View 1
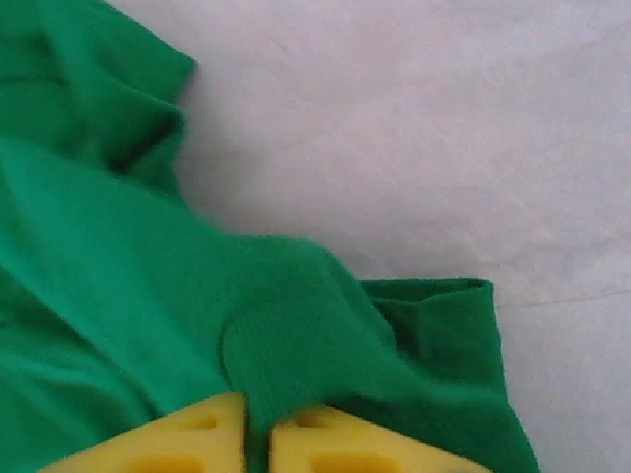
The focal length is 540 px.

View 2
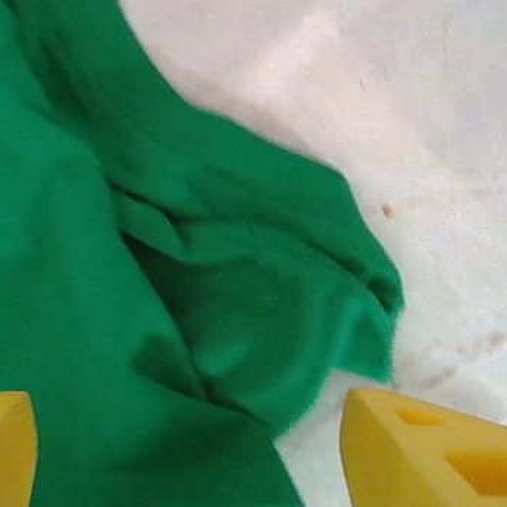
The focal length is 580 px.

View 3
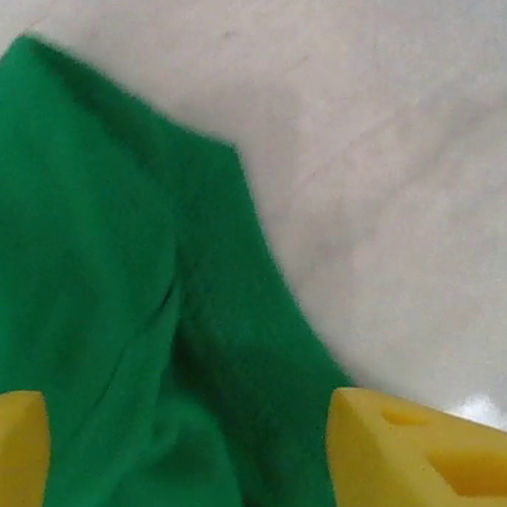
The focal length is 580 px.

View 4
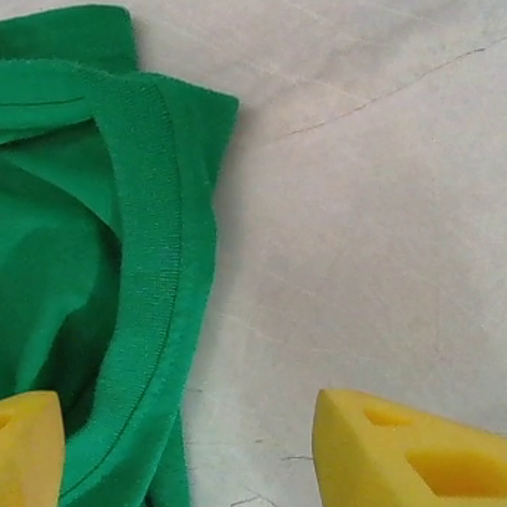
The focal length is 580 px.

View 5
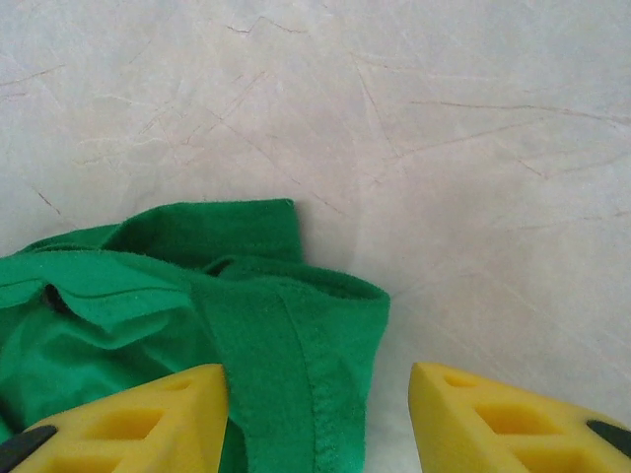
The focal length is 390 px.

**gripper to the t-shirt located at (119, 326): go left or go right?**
left

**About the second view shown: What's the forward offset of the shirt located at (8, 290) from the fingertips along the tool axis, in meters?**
0.087 meters

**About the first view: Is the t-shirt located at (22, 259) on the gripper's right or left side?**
left

